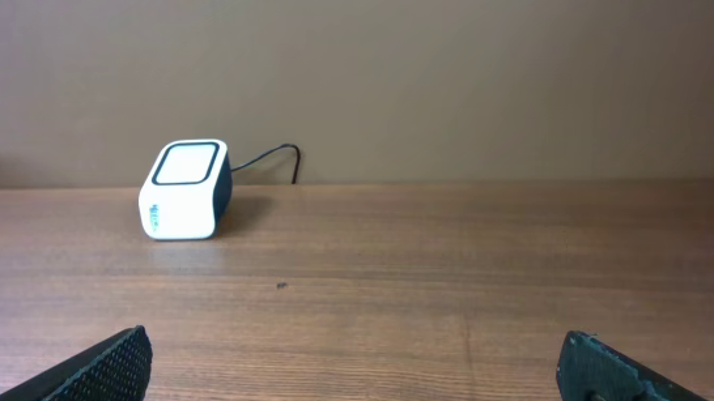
So which is further, pixel (561, 280) or pixel (198, 37)?
=> pixel (198, 37)
I want to know how far pixel (216, 85) is from the camera. Report lengths in m.
=> 0.589 m
From the viewpoint of this shot, is pixel (421, 77) under 1 m away?
=> yes
Compare the depth of pixel (179, 51) and pixel (230, 355). Which is farther?
=> pixel (179, 51)
